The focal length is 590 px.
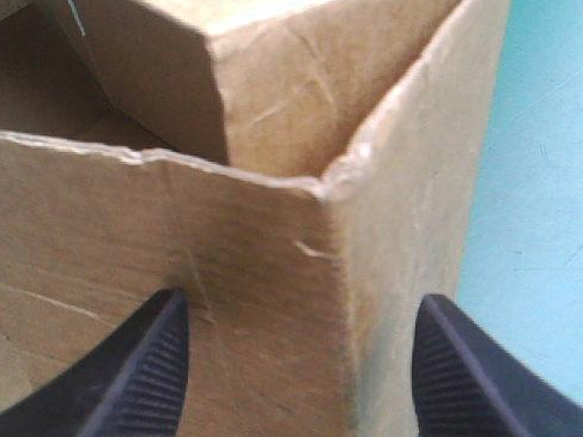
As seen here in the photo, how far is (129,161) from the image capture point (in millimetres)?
103

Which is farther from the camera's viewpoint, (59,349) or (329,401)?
(59,349)

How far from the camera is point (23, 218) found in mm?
135

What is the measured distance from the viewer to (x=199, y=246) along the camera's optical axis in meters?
0.110

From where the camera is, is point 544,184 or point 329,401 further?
point 544,184

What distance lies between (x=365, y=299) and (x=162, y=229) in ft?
0.132

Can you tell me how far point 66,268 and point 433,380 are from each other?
0.087 metres

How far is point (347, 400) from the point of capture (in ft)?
0.400

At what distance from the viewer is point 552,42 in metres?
0.350

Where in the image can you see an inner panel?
(273, 98)

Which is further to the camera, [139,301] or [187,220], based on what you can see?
[139,301]

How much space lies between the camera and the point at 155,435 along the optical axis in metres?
0.101

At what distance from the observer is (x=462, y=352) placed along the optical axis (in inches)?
3.75

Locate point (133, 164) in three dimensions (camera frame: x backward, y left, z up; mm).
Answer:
(-103, 28, 9)

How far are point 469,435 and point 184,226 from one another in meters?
0.058

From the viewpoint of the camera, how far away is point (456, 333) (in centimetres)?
10.1

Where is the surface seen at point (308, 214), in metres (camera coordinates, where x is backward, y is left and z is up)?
(-0.091, -0.003, 0.001)

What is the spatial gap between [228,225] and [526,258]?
21.4 cm
